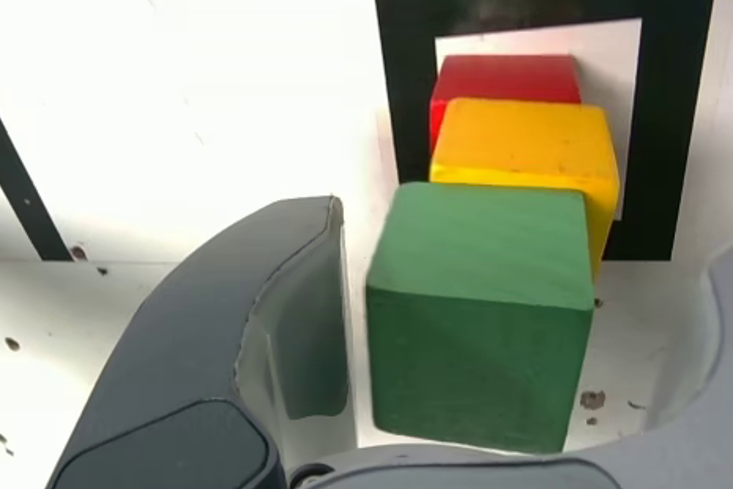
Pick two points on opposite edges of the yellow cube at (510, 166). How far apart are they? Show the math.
Actual size ~ 4.1 cm
Edge pixels: (437, 145), (617, 198)
Apparent size = sqrt((617 - 437)**2 + (198 - 145)**2) = 188 px
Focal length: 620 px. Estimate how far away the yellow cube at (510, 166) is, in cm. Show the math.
Distance = focal length * actual size / apparent size = 620 * 4.1 / 188 = 13.5 cm
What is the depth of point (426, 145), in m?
0.22
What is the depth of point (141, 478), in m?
0.07
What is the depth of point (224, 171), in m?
0.25
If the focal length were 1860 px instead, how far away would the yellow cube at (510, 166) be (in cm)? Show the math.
Distance = focal length * actual size / apparent size = 1860 * 4.1 / 188 = 40.6 cm
